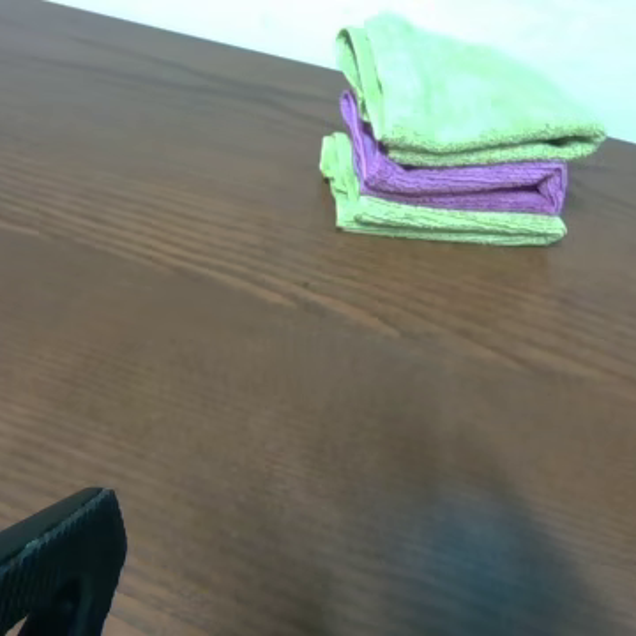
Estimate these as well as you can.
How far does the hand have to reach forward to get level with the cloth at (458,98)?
Estimated 0.321 metres.

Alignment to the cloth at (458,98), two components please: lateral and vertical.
0.049 metres to the right and 0.038 metres up should do it.

